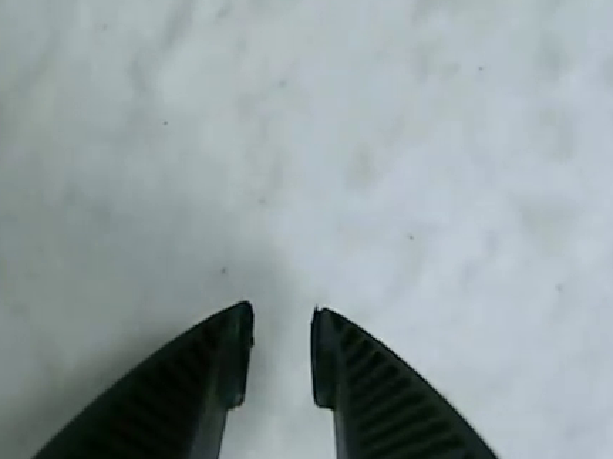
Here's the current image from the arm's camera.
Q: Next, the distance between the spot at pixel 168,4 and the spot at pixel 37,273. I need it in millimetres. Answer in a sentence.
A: A straight line from the spot at pixel 168,4 to the spot at pixel 37,273 would be 61 millimetres long.
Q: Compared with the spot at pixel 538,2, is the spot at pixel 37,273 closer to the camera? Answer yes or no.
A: Yes.
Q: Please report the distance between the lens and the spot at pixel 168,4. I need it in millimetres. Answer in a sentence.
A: The estimated depth of the spot at pixel 168,4 from the camera is 136 millimetres.
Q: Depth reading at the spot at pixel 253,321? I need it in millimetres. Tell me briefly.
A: The depth of the spot at pixel 253,321 is 132 millimetres.
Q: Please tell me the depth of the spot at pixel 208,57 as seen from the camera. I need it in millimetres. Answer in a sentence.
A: In camera coordinates, the spot at pixel 208,57 has a depth of 137 millimetres.
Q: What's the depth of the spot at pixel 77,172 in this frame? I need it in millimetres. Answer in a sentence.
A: From the lens, the spot at pixel 77,172 is about 131 millimetres away.
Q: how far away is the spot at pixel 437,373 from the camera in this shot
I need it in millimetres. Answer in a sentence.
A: The spot at pixel 437,373 appears at a camera distance of 140 millimetres.
